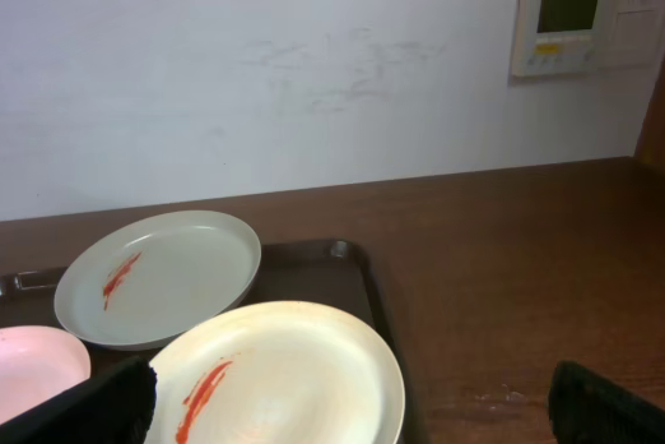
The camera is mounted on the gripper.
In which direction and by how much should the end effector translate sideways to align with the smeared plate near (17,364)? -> Left: 27.3 cm.
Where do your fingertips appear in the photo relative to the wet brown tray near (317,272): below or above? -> Below.
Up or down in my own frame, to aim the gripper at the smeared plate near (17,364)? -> Down.
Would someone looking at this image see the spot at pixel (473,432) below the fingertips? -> Yes.
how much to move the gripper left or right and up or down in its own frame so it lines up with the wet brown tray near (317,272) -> Left: 3.6 cm, down: 15.6 cm.
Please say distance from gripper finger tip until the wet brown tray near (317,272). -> 35.1 cm.
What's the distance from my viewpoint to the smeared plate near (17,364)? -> 33.5 cm.
